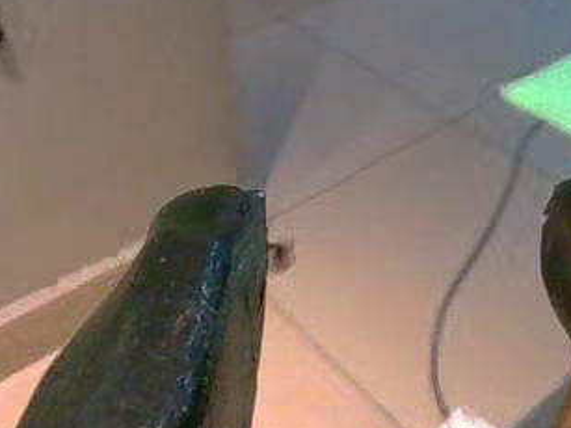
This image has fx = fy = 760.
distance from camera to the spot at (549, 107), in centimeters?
Somewhere near 47 cm.
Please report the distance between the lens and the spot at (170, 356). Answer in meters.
The spot at (170, 356) sits about 0.07 m away.
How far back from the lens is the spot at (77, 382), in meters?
It's roughly 0.07 m from the lens.
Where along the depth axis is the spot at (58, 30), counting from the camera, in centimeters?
Estimated at 82 cm.
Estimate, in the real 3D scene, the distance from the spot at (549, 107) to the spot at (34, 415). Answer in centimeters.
Straight line: 46 cm.
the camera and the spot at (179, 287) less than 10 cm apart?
yes
